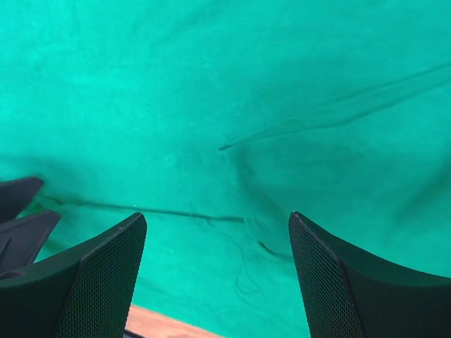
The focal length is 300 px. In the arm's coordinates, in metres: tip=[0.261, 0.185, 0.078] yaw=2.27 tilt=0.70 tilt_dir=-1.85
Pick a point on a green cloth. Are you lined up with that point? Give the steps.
Green cloth: pixel (115, 97)
Where the gripper would land if lowered straight down: (255, 184)
Offset right in the image ≈ -0.113 m
Offset up in the image ≈ 0.056 m
Image right, in the arm's axes = (cos(yaw), sin(yaw)) = (cos(2.27), sin(2.27)) = (-0.644, 0.765)
Image up, in the arm's axes = (-sin(yaw), cos(yaw)) = (-0.765, -0.644)
Move = offset right × image right + offset up × image up = -0.113 × (-0.644, 0.765) + 0.056 × (-0.765, -0.644) = (0.030, -0.123) m
Goal = tip + move = (0.261, 0.185) + (0.030, -0.123) = (0.291, 0.062) m
Distance to move = √(0.030² + (-0.123)²) = 0.127 m
Lined up (within 0.02 m)? 0.127 ≥ 0.02, so no
